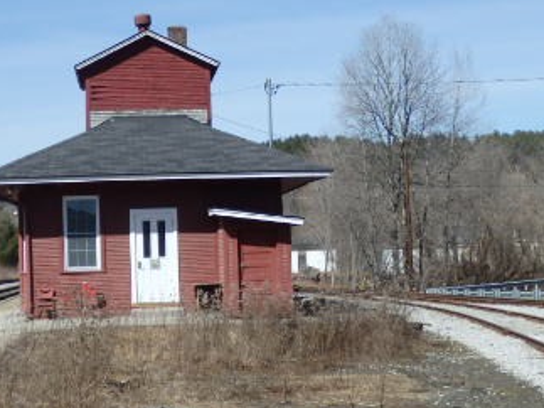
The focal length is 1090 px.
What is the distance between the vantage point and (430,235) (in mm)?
61729

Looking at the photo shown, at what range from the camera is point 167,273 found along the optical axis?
968 inches

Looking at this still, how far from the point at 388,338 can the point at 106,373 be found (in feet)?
17.2

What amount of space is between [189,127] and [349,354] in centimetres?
1264

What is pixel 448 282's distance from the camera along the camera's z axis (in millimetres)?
51173

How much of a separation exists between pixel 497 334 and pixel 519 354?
12.0 feet

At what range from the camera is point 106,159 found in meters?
24.5

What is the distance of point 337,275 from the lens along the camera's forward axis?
230 ft

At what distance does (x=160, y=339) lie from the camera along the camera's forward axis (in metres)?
15.8

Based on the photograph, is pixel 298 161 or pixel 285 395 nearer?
pixel 285 395

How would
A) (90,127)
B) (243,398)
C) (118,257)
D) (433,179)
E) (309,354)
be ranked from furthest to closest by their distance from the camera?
1. (433,179)
2. (90,127)
3. (118,257)
4. (309,354)
5. (243,398)

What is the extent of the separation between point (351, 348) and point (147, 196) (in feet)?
31.1

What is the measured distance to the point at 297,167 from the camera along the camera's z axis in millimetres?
23840

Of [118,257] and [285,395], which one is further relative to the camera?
[118,257]

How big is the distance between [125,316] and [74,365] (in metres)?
10.5

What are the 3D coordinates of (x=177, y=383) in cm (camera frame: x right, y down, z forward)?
(-113, 214, 1302)

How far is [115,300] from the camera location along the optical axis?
24.3m

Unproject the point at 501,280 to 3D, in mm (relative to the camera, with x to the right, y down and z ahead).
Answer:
(10242, 3430, 49660)

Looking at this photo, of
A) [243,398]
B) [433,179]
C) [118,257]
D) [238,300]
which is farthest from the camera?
[433,179]

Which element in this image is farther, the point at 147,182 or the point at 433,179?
the point at 433,179

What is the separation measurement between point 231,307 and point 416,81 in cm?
4014

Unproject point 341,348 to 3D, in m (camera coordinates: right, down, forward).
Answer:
(1.00, 2.11, 16.09)

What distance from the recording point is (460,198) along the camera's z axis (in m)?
62.9
